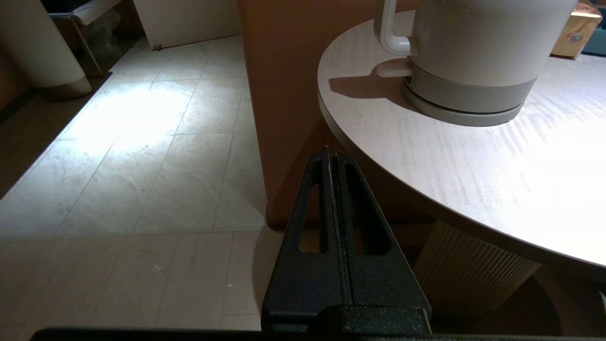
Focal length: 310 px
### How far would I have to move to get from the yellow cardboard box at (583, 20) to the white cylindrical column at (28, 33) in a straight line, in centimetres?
204.6 centimeters

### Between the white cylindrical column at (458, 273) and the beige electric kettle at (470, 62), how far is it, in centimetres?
53.8 centimeters

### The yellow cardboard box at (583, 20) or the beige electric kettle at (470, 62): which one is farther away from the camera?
the yellow cardboard box

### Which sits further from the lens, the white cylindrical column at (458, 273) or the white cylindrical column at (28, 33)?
the white cylindrical column at (28, 33)

